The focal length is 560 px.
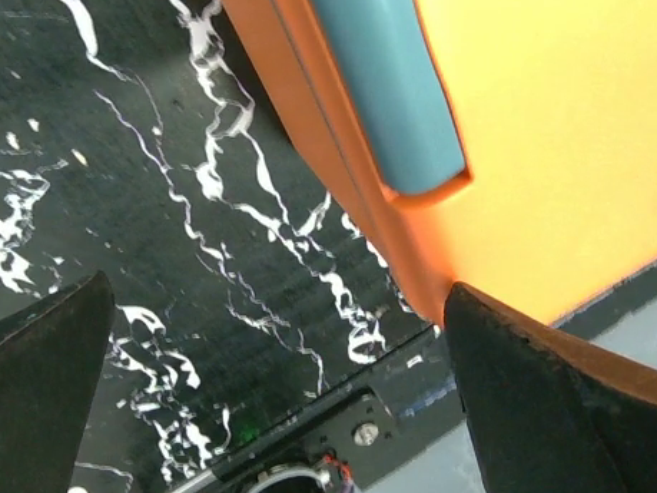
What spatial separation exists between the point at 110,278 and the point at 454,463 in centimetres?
36.5

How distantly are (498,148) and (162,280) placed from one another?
214mm

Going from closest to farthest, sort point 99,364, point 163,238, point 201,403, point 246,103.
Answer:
point 99,364, point 246,103, point 163,238, point 201,403

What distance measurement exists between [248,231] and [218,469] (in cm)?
19.8

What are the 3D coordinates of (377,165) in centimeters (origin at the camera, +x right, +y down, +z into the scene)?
(1.1, -1.9, 13.5)

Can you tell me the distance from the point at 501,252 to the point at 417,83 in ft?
0.193

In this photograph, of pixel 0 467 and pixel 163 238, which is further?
pixel 163 238

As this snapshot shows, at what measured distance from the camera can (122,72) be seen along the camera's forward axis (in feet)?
0.772

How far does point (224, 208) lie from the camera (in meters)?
0.291

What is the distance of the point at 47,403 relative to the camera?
109 millimetres

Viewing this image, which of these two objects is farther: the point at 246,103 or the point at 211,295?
the point at 211,295

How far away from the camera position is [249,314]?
0.336 m

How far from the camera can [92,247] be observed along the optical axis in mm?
273

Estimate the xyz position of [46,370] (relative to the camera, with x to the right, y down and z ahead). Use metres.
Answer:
(-0.056, 0.024, 0.107)

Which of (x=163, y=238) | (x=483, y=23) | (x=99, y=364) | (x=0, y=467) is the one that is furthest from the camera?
(x=163, y=238)

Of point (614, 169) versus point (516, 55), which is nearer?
point (516, 55)

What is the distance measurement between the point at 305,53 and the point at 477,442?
9.5cm

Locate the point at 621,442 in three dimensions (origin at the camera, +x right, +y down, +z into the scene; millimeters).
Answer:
(37, 25, 76)

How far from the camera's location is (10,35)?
21.1 centimetres

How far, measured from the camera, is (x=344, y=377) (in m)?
0.398

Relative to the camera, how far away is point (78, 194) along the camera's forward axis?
0.256 metres

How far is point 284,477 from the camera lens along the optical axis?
0.395 m

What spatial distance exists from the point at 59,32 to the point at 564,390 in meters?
0.223
